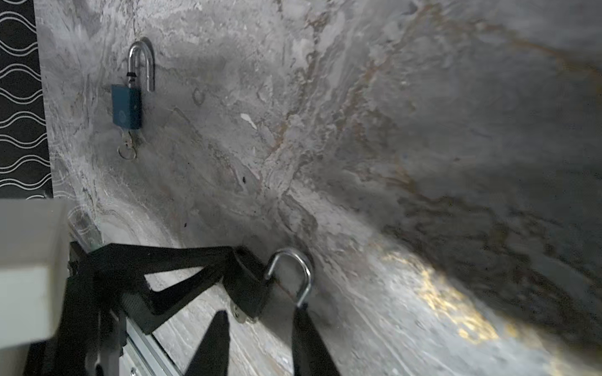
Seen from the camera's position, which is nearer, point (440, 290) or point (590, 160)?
point (590, 160)

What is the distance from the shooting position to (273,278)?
0.564 ft

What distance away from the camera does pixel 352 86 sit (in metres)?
0.124

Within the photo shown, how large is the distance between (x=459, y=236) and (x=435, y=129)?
0.038 meters

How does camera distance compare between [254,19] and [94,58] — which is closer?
[254,19]

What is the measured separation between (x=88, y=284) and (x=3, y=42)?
0.572 meters

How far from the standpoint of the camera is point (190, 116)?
0.193m

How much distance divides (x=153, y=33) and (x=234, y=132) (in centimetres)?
11.7

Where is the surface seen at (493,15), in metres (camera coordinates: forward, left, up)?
(0.095, -0.060, 0.052)

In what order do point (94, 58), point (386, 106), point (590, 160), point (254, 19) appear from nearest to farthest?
point (590, 160) < point (386, 106) < point (254, 19) < point (94, 58)

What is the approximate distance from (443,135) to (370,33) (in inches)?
1.85

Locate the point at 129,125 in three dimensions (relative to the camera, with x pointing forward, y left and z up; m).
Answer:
(0.228, 0.153, 0.052)

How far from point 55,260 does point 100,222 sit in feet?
1.122

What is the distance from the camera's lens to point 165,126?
0.214 meters

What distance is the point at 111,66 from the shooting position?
9.98 inches

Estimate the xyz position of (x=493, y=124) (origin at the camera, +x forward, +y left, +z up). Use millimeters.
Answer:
(101, -62, 20)

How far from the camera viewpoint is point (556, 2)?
8.7cm

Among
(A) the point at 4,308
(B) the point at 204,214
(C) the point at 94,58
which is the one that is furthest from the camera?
(C) the point at 94,58

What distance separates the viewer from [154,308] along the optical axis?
17.6cm

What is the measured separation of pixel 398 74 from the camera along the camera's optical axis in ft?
0.370

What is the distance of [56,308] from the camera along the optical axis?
0.074 meters

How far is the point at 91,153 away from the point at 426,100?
0.383 m

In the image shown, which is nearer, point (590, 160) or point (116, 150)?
point (590, 160)
